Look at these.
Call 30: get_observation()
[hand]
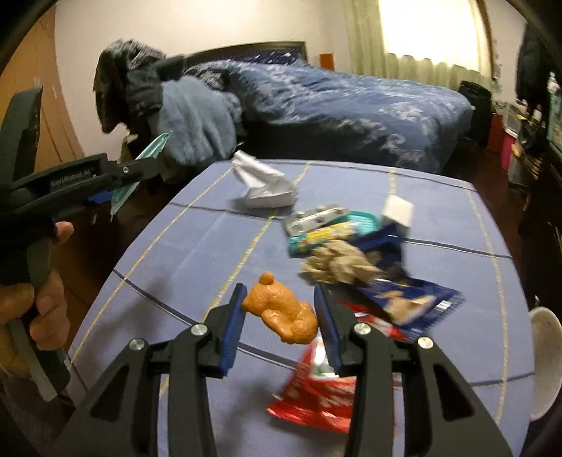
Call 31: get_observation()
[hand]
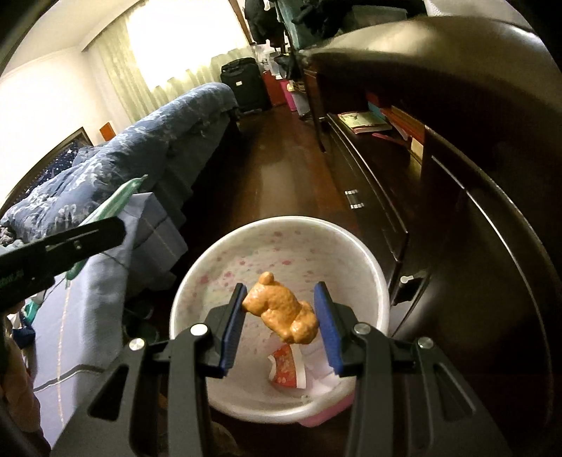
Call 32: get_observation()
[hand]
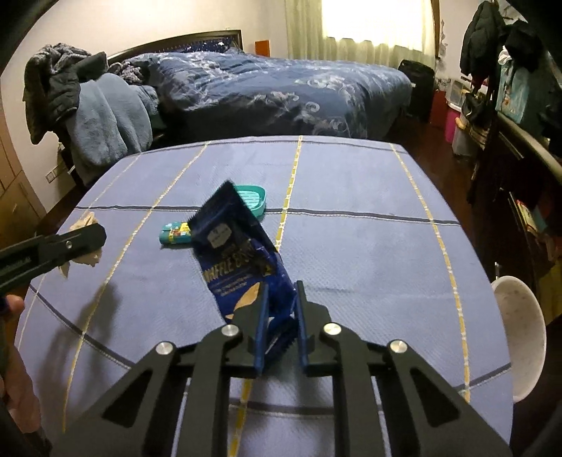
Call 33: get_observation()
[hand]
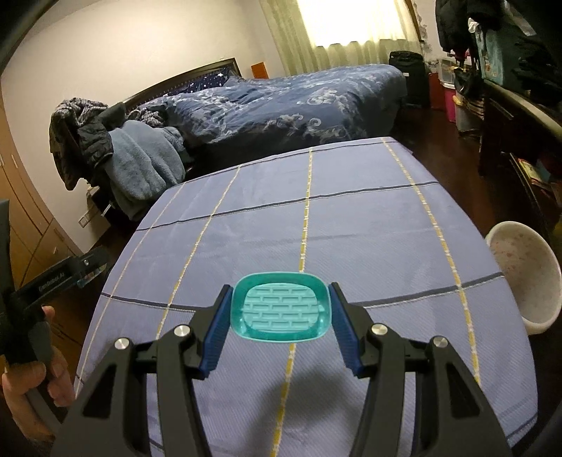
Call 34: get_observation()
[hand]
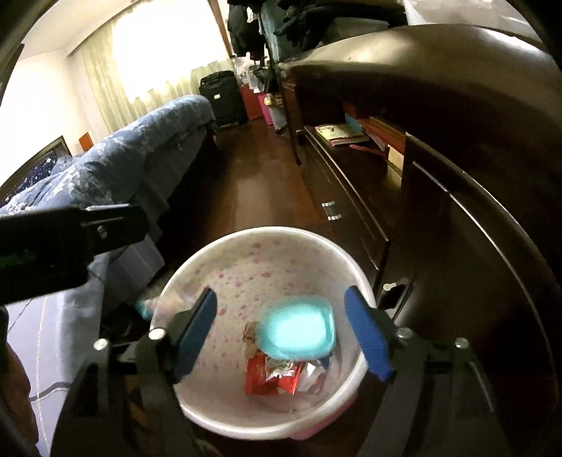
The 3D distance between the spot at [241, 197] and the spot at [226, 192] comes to 138 mm.
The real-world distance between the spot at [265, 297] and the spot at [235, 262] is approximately 94 mm.
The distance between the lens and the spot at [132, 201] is 620 mm.
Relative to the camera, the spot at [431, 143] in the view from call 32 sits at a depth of 1538 mm.
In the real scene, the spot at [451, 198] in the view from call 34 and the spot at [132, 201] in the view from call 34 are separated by 824 mm, point to point.
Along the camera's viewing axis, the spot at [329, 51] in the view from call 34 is 244 mm out.
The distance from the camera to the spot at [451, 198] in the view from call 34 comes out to 125 mm.
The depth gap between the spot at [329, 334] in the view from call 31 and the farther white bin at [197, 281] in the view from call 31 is 162 mm.
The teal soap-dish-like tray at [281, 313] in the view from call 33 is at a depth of 108 mm.
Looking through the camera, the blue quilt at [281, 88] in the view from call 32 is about 411 mm away.
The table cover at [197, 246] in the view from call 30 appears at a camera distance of 272 mm.
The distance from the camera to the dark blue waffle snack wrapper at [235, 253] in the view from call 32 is 135 mm.
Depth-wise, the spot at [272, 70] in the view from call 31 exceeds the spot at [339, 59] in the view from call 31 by 1413 mm.
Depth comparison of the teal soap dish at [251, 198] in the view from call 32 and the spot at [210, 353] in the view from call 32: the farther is the teal soap dish at [251, 198] in the view from call 32.
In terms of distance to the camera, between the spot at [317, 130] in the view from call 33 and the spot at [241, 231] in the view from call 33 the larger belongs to the spot at [317, 130] in the view from call 33.
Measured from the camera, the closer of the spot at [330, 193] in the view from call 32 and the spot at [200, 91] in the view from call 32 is the spot at [330, 193] in the view from call 32.
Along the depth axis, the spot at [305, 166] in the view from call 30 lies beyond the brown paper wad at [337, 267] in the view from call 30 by 215 mm.
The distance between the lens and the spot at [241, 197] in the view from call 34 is 1147 mm.
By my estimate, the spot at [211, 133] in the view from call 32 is 538 mm from the camera.
